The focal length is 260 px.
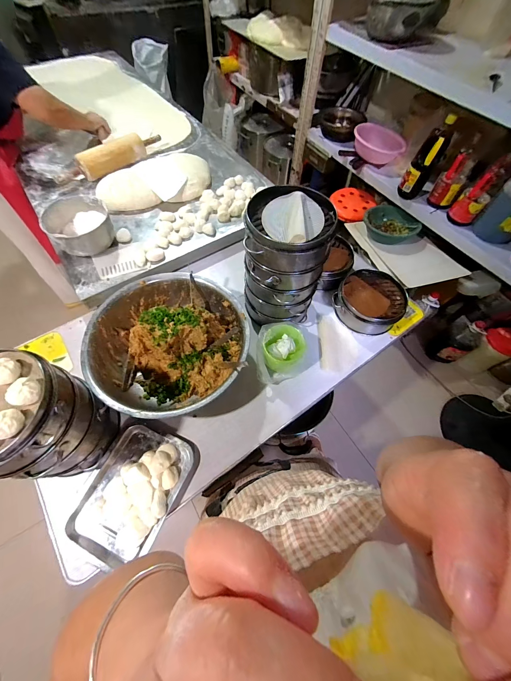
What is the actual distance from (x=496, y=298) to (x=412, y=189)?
0.694 metres

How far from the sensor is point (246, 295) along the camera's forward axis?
2.387ft

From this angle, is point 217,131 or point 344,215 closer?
point 344,215

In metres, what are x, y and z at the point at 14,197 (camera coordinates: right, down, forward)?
(-0.936, -0.555, 1.006)

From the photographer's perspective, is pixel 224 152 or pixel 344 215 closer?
pixel 224 152

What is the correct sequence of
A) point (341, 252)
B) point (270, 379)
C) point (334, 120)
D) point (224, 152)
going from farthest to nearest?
point (334, 120) → point (224, 152) → point (341, 252) → point (270, 379)

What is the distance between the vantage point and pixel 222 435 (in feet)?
2.040

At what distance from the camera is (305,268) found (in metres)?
0.538

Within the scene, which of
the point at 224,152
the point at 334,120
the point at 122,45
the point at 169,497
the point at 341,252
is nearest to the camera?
the point at 169,497

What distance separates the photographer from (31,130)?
1.029 m

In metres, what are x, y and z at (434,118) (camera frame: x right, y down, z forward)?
(0.789, -0.978, 1.140)

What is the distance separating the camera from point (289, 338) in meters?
0.659

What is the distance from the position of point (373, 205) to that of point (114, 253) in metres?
1.399

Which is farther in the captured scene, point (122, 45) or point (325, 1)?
point (122, 45)

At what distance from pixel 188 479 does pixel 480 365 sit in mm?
1526

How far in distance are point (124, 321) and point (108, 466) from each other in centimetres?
35.2

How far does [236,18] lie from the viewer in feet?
5.688

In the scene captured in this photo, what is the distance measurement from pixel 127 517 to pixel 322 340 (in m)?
0.611

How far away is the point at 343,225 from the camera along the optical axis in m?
1.435

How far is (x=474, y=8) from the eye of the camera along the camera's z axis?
112.5 centimetres

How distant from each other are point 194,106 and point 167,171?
1.923m

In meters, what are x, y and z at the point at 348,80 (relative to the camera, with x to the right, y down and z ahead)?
(0.556, -1.559, 1.548)

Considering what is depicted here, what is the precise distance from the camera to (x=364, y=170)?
1.385 m
